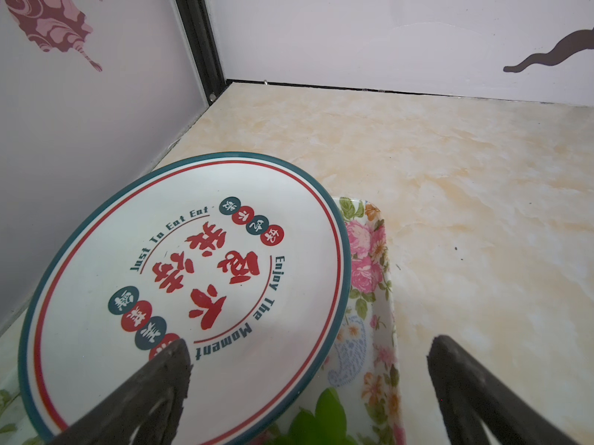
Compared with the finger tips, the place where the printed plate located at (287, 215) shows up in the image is higher.
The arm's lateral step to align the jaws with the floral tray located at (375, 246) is 5.2 cm right.
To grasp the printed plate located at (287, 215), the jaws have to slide left.
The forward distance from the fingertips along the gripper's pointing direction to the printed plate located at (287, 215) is 11.0 cm.
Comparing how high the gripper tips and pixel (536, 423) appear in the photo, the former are higher.
